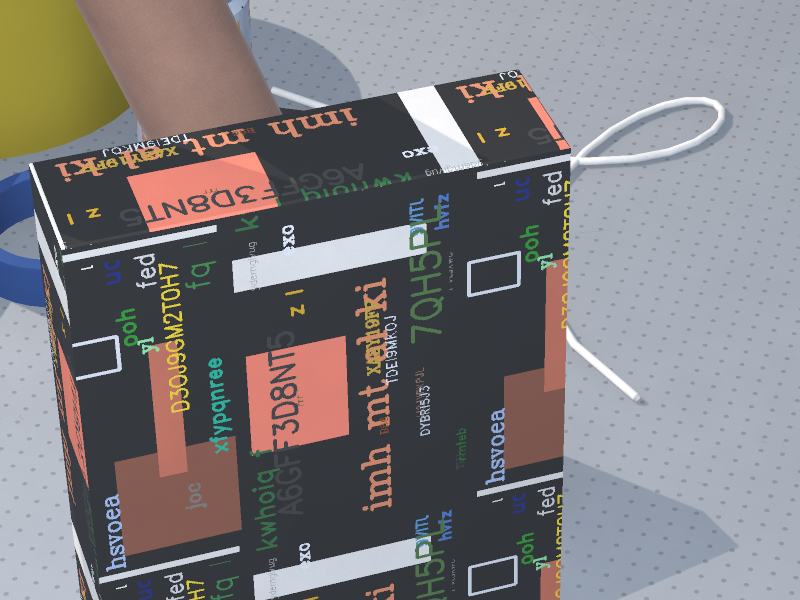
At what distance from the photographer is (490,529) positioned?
1.114 m

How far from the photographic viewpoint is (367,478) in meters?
1.077

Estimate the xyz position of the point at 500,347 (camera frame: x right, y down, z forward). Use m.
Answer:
(0.038, 0.018, 1.059)

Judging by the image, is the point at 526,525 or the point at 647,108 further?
the point at 647,108

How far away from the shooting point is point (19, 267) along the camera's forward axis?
1392mm

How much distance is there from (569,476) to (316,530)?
238mm

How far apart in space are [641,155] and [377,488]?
462 millimetres

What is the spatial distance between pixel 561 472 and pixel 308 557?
0.107m

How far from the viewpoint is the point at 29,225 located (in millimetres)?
1461

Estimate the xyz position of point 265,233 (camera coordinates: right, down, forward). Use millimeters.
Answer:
(-48, -24, 992)

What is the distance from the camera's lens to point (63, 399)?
105.6cm

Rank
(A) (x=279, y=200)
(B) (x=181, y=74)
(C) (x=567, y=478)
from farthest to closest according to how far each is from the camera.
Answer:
(C) (x=567, y=478) > (B) (x=181, y=74) > (A) (x=279, y=200)

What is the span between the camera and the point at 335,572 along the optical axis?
110.1cm

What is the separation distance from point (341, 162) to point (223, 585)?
18.7cm

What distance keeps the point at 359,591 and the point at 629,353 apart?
0.300 meters

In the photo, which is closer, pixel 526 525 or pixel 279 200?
pixel 279 200

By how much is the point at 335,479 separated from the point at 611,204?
43.5 centimetres

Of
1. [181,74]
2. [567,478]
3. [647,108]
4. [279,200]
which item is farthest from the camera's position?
[647,108]

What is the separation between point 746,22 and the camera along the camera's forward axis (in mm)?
1608

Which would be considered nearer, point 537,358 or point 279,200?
point 279,200

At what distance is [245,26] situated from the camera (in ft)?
4.791

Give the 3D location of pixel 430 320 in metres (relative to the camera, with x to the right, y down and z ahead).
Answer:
(0.011, 0.008, 1.040)

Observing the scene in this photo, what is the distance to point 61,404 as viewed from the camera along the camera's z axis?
1066 mm
